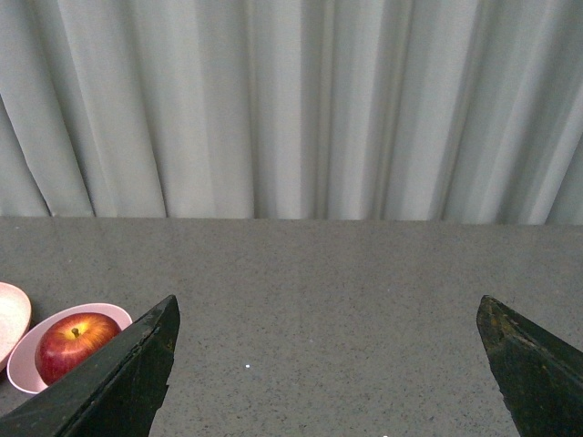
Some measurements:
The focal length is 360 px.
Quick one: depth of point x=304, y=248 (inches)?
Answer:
around 24.8 inches
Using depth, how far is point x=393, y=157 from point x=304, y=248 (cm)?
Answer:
around 25.8 centimetres
